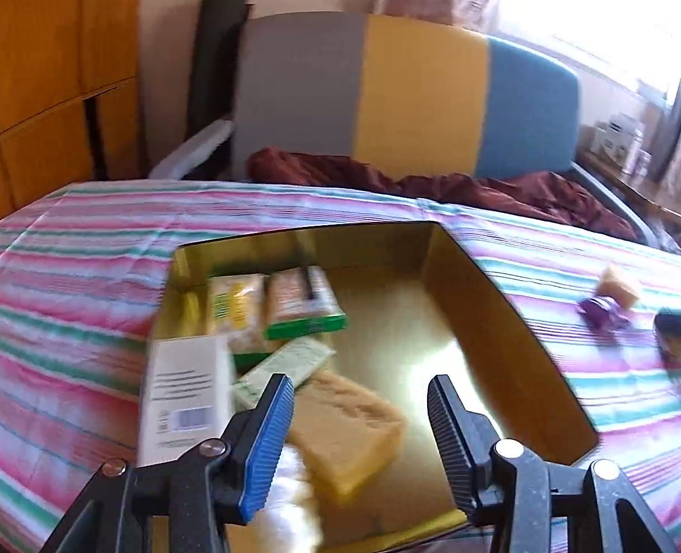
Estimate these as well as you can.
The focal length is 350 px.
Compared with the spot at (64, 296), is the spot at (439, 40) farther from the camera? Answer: Yes.
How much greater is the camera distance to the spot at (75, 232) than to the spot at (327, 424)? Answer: Approx. 22.6 cm.
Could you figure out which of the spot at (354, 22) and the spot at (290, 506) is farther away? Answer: The spot at (354, 22).
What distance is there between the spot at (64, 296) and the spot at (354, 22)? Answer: Approx. 98.6 cm.
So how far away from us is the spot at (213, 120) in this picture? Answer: Approx. 99.0 cm.
